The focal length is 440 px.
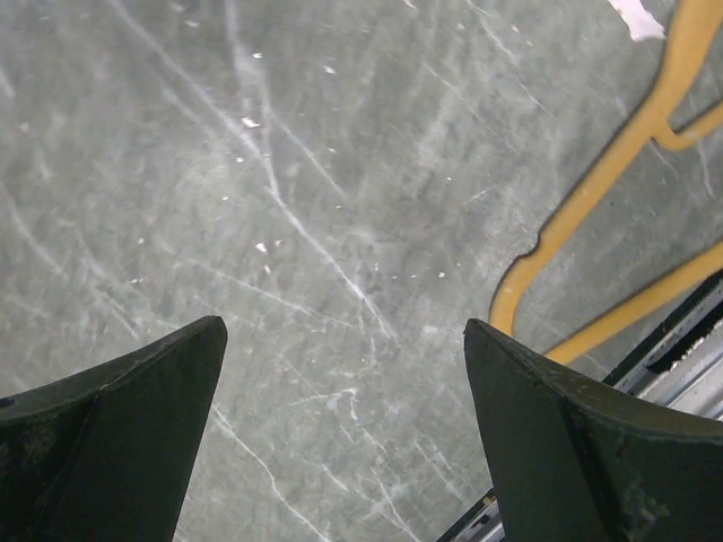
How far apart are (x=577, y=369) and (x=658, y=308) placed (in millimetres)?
55

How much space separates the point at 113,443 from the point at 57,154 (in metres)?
0.221

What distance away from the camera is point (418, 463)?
0.296 meters

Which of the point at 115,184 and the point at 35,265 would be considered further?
the point at 35,265

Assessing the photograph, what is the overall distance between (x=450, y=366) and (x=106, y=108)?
0.240 metres

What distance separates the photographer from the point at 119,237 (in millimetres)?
258

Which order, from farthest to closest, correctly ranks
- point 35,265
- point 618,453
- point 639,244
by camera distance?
point 35,265 → point 639,244 → point 618,453

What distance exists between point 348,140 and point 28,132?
0.177 m

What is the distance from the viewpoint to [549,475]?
0.287ft

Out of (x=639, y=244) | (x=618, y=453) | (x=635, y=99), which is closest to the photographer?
(x=618, y=453)

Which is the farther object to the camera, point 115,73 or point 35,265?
point 35,265

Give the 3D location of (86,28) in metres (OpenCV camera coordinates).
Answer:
(-0.138, -0.123, 0.220)

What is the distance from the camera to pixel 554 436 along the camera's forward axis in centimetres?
8.5

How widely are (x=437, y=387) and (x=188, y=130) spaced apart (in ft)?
0.676

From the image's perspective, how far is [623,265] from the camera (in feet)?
0.776

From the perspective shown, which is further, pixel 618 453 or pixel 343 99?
pixel 343 99

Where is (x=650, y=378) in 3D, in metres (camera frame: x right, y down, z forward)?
(0.173, 0.063, 0.261)

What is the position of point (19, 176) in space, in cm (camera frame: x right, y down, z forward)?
(-19.5, -5.6, 25.0)

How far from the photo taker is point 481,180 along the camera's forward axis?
8.98 inches

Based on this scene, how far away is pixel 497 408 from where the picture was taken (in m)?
0.118

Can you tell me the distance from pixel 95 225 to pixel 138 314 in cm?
5.9

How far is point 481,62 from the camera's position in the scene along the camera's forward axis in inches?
8.24

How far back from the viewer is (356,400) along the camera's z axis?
282 mm
